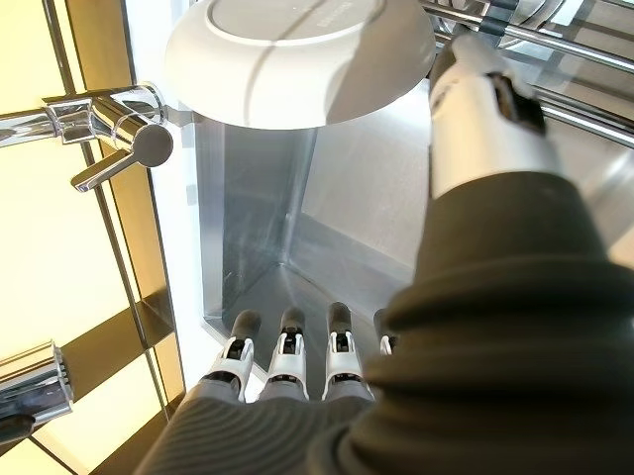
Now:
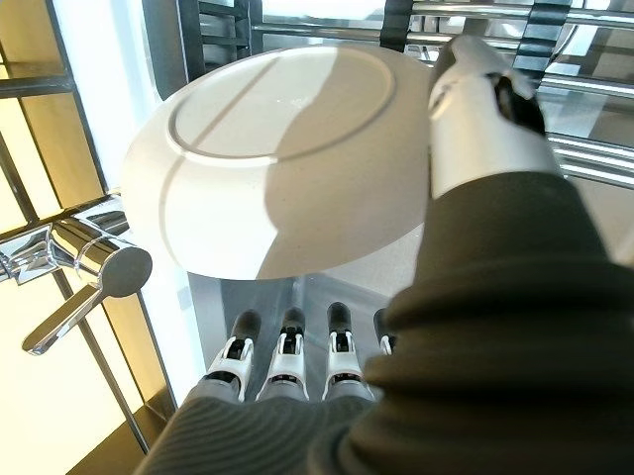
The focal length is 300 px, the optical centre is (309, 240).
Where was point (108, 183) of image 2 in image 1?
[137, 76]
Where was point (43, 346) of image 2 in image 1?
[87, 185]
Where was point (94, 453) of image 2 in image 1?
[97, 328]
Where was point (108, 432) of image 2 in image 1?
[110, 313]
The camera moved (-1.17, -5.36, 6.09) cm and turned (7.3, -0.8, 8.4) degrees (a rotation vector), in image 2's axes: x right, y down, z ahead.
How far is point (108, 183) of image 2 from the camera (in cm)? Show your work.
In image 1: (137, 76)
Lens distortion: small
Corrected for the turn = (137, 76) rotated by (-7.3, 0.8, -8.4) degrees = (133, 148)
Parallax in y = 148 - 183 = -35 px
Pixels from centre = 148 - 240 = -92 px
Depth = (focal length * move down - pixels from centre * move ahead) / parallax = (300 * (-5.36) - (-92) * 6.09) / (-35) = (-1608 - (-560.28)) / (-35) = -1047.72 / (-35) = 29.9 cm
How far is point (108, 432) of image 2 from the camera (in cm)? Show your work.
In image 1: (110, 313)
Lens distortion: small
Corrected for the turn = (110, 313) rotated by (-7.3, 0.8, -8.4) degrees = (123, 384)
Parallax in y = 384 - 432 = -48 px
Pixels from centre = 384 - 240 = 144 px
Depth = (focal length * move down - pixels from centre * move ahead) / parallax = (300 * (-5.36) - 144 * 6.09) / (-48) = (-1608 - 876.96) / (-48) = -2484.96 / (-48) = 51.8 cm
